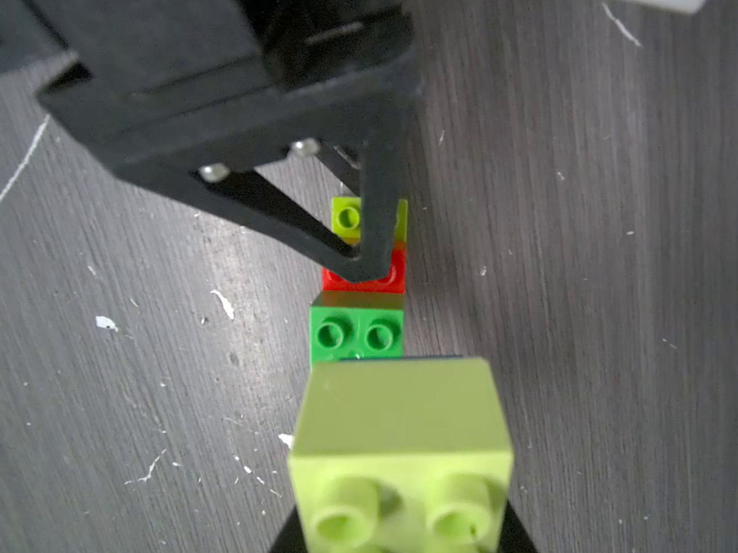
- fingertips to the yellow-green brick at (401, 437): 4.3 cm
